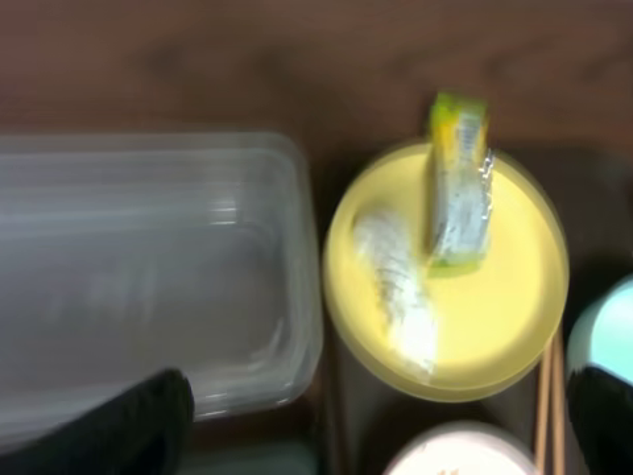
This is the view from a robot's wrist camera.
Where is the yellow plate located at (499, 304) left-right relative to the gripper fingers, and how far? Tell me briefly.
Roughly 0.095 metres to the right.
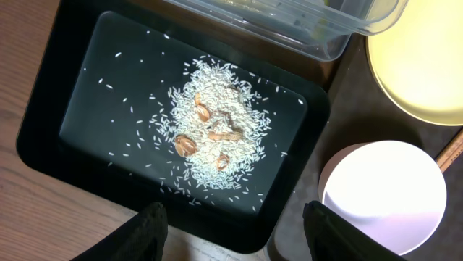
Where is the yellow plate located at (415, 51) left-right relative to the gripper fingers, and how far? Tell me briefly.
Roughly 0.199 metres to the right.
